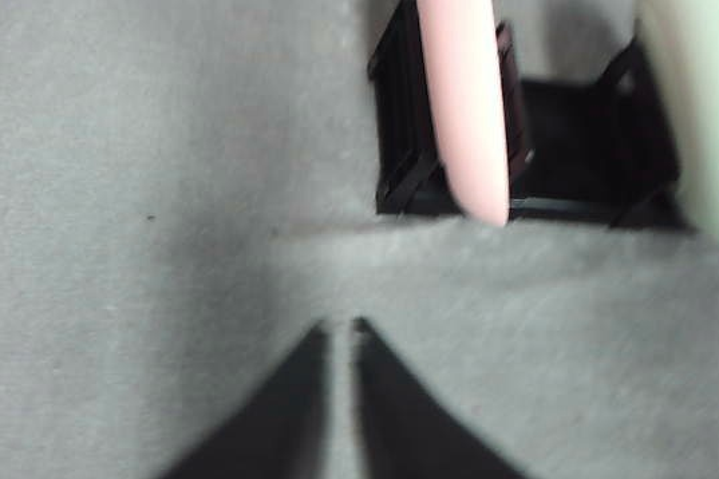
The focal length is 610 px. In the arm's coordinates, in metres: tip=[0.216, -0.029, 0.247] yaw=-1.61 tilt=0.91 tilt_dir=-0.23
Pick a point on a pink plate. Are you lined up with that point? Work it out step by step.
Pink plate: at (459, 46)
Going straight down, the gripper lands at: (240, 466)
Offset right in the picture ≈ 0.067 m
Offset up in the picture ≈ 0.152 m
Picture right, in the arm's axes = (cos(yaw), sin(yaw)) = (cos(-1.61), sin(-1.61)) = (-0.039, -0.999)
Picture up, in the arm's axes = (-sin(yaw), cos(yaw)) = (0.999, -0.039)
Move = offset right × picture right + offset up × picture up = 0.067 × (-0.039, -0.999) + 0.152 × (0.999, -0.039) = (0.149, -0.073) m
New position = tip + move = (0.216, -0.029) + (0.149, -0.073) = (0.365, -0.102) m
Distance to move = √(0.149² + (-0.073)²) = 0.166 m
Lined up (within 0.02 m)? 0.166 ≥ 0.02, so no
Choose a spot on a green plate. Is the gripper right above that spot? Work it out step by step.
Green plate: at (700, 91)
Going straight down, the gripper lands at: (240, 466)
Offset right in the picture ≈ 0.209 m
Offset up in the picture ≈ 0.166 m
Picture right, in the arm's axes = (cos(yaw), sin(yaw)) = (cos(-1.61), sin(-1.61)) = (-0.039, -0.999)
Picture up, in the arm's axes = (-sin(yaw), cos(yaw)) = (0.999, -0.039)
Move = offset right × picture right + offset up × picture up = 0.209 × (-0.039, -0.999) + 0.166 × (0.999, -0.039) = (0.158, -0.215) m
New position = tip + move = (0.216, -0.029) + (0.158, -0.215) = (0.374, -0.244) m
Distance to move = √(0.158² + (-0.215)²) = 0.267 m
Lined up (within 0.02 m)? 0.267 ≥ 0.02, so no
